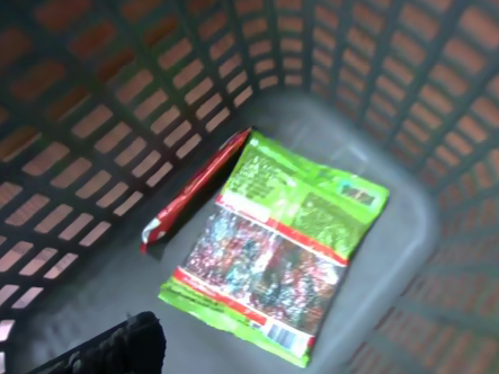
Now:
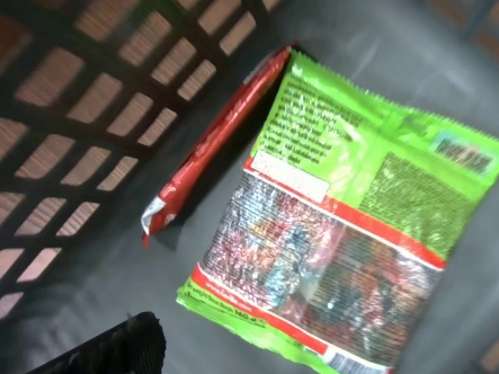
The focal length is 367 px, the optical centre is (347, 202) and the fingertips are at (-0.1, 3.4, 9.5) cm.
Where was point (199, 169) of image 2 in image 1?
[185, 201]
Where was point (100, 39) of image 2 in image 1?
[143, 118]
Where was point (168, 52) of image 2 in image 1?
[176, 127]
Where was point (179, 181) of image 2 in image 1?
[171, 208]
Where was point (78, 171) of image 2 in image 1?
[106, 197]
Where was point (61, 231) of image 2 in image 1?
[82, 241]
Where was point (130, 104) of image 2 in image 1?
[147, 157]
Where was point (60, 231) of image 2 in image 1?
[82, 241]
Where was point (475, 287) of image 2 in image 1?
[367, 281]
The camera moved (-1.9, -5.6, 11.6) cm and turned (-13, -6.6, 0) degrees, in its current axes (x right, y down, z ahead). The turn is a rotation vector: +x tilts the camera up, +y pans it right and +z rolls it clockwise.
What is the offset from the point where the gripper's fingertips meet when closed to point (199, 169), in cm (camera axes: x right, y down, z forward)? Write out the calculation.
Match in image 1: (185, 201)
Lens distortion: small
With the camera's turn undone = (185, 201) rotated by (13, 6.6, 0) degrees = (230, 118)
Shift in y = 118 - 169 = -51 px
Pixels from centre = 118 - 202 = -84 px
Depth = (focal length * move down - pixels from centre * move ahead) / shift = (367 * (-5.6) - (-84) * 11.6) / (-51) = (-2055.2 - (-974.4)) / (-51) = -1080.8 / (-51) = 21.2 cm
Right of the camera = (x - centre x) * depth / focal length = (199 - 347) * 21.2 / 367 = -8.5 cm
Down from the camera = (y - centre y) * depth / focal length = (169 - 202) * 21.2 / 367 = -1.9 cm
Offset = (right, down, depth) - fingertips = (-8.5, -1.9, 21.2) - (-0.1, 3.4, 9.5) = (-8.4, -5.3, 11.7) cm
Between the fingers? no
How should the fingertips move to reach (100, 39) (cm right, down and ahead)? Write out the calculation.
Match in image 1: (143, 118)
Lens distortion: small
With the camera's turn undone = (143, 118) rotated by (13, 6.6, 0) degrees = (182, 32)
Shift in x = 182 - 100 = 82 px
Pixels from centre = 182 - 347 = -165 px
Depth = (focal length * move right - pixels from centre * move ahead) / shift = (367 * (-1.9) - (-165) * 11.6) / 82 = (-697.3 - (-1914)) / 82 = 1216.7 / 82 = 14.8 cm
Right of the camera ~ -10.1 cm
Down from the camera ~ -6.7 cm
Offset = (right, down, depth) - fingertips = (-10.1, -6.7, 14.8) - (-0.1, 3.4, 9.5) = (-10.0, -10.1, 5.3) cm
Between the fingers? no
